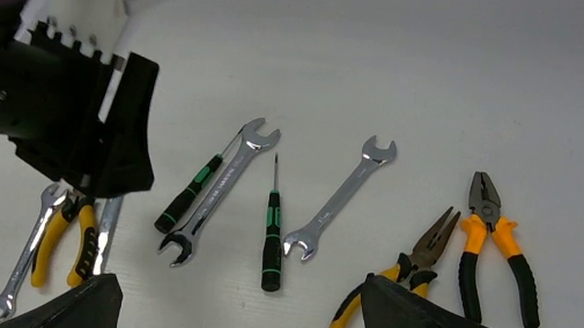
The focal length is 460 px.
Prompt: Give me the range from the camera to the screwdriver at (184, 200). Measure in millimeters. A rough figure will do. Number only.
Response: 434

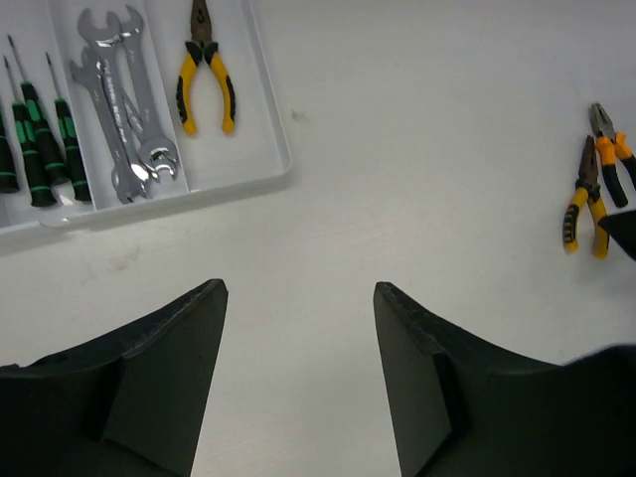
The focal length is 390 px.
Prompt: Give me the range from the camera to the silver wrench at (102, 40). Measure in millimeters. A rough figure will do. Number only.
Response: 373

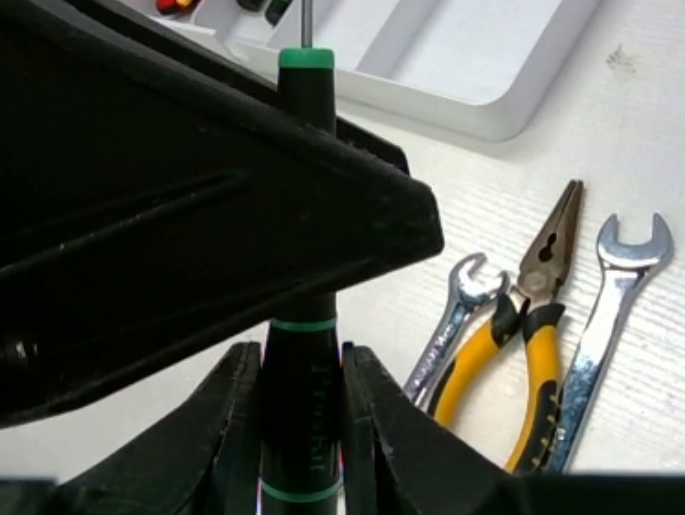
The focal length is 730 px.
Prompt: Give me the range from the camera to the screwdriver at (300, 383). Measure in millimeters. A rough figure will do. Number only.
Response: 134

